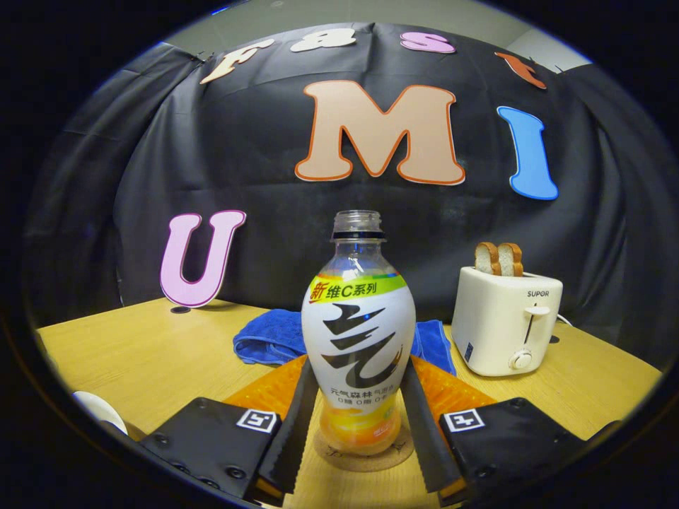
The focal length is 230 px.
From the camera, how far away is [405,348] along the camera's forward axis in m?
0.103

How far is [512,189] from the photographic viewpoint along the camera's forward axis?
0.398 metres

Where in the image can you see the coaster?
(365, 459)

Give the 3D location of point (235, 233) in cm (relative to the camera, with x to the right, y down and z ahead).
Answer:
(-26.8, -6.1, 53.6)

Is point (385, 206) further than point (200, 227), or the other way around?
point (200, 227)

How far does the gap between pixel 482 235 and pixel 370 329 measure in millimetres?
467

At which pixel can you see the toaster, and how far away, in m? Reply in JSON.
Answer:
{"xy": [508, 322], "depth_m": 0.218}

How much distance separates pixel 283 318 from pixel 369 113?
1.781 ft

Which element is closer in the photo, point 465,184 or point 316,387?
point 316,387

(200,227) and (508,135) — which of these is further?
(200,227)

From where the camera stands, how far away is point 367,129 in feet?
1.437

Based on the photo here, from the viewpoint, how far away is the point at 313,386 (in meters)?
0.111

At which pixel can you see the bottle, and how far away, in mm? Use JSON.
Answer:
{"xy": [358, 339], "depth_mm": 93}

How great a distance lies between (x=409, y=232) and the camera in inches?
18.33

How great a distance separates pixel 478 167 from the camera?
0.411 m

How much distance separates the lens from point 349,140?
45.1 cm

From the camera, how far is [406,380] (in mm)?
106

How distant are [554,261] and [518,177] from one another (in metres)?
0.264

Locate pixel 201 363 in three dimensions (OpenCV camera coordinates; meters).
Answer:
(-0.226, 0.190, 0.272)

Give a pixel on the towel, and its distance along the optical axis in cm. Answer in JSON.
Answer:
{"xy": [269, 336], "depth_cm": 31.7}

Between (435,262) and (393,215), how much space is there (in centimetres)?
15.0
